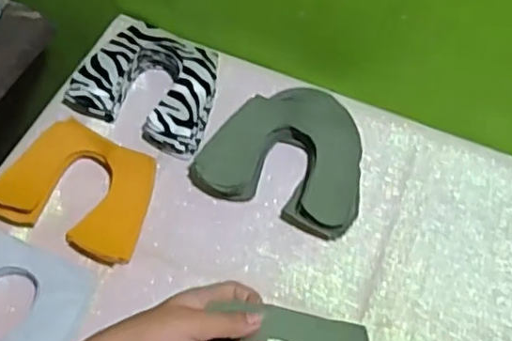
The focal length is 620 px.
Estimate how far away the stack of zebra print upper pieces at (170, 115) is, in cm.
74.2
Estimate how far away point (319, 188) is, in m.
0.683
